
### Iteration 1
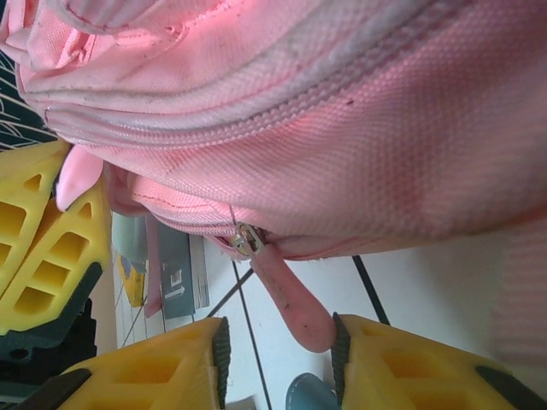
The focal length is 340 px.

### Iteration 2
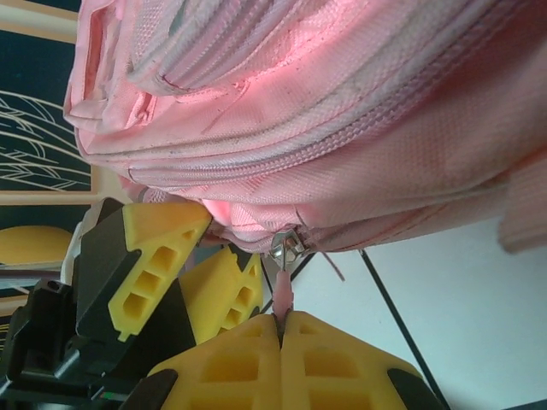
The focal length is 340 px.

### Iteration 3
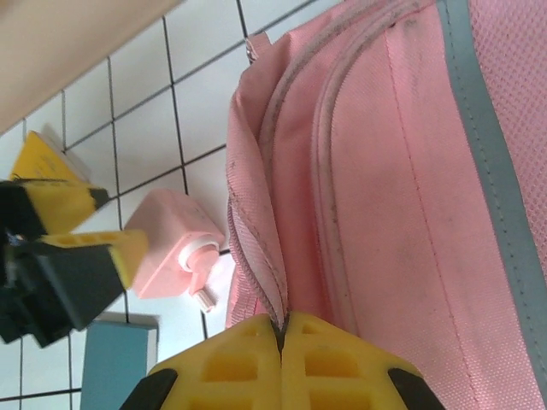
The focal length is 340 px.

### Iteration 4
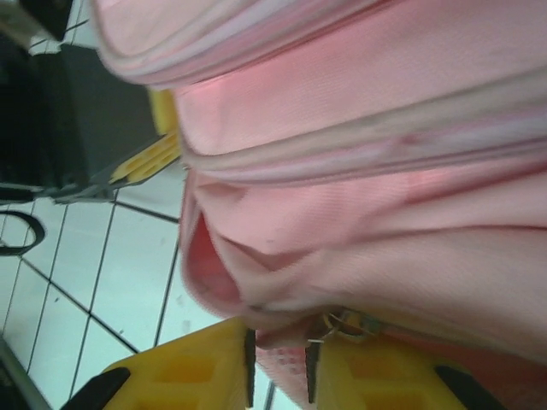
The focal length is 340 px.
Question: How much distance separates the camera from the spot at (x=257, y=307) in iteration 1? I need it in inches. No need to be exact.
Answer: ~8 inches.

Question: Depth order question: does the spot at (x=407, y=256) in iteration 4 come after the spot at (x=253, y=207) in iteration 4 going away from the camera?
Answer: No.

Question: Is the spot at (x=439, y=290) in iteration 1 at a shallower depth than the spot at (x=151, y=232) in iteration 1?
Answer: Yes.

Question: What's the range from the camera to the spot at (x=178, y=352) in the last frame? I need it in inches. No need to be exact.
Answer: ~3 inches.

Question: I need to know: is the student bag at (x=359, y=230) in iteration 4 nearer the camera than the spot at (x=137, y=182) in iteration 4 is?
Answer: Yes.

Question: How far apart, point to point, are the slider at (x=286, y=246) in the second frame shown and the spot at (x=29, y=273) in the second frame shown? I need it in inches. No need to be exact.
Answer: ~36 inches.

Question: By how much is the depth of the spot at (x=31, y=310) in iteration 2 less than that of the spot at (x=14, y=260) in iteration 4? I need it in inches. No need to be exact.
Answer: 11 inches.

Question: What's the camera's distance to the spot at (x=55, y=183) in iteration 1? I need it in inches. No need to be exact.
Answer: ~5 inches.

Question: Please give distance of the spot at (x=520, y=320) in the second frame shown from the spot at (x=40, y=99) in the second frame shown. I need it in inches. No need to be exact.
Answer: ~24 inches.

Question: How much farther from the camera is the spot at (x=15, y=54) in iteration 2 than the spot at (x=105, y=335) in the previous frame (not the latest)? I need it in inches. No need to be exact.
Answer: 4 inches.

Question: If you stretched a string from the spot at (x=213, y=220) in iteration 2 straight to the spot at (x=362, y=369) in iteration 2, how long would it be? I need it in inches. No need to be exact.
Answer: ~4 inches.

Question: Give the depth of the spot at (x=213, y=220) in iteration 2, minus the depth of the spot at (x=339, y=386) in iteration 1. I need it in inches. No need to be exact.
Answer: 3 inches.

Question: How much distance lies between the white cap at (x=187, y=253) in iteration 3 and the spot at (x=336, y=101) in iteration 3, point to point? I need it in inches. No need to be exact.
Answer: ~7 inches.

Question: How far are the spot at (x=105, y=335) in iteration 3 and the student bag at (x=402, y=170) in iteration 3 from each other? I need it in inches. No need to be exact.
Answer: ~13 inches.

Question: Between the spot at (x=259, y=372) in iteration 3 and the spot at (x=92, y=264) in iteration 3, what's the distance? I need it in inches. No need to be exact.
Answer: ~7 inches.

